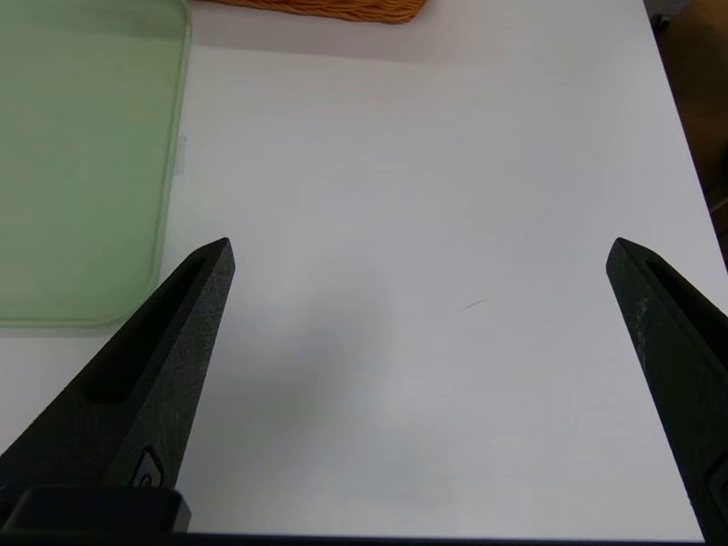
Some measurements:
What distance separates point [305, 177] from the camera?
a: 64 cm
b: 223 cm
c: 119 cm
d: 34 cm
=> d
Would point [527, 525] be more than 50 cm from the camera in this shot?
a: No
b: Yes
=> a
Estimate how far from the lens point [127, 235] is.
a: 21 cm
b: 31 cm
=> b
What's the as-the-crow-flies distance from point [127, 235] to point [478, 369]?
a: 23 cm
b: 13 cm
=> a
